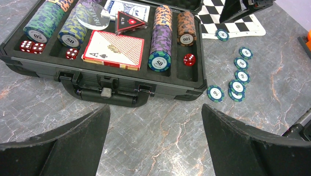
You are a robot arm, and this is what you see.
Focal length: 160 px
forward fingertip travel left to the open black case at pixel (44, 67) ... 10.0 cm
